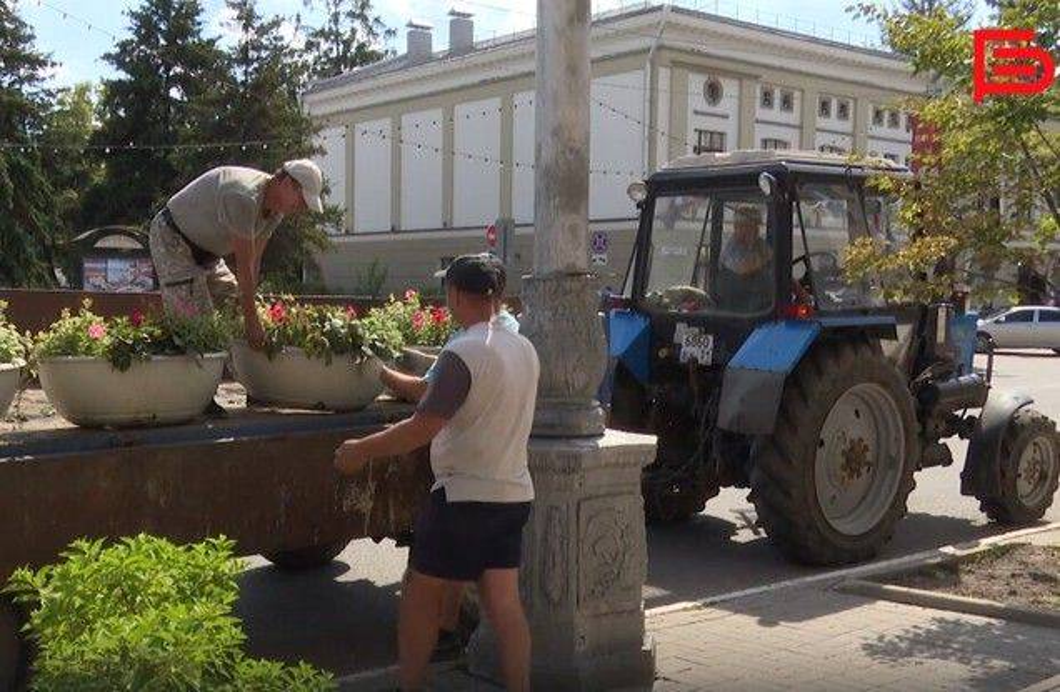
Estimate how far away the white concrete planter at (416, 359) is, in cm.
583.6
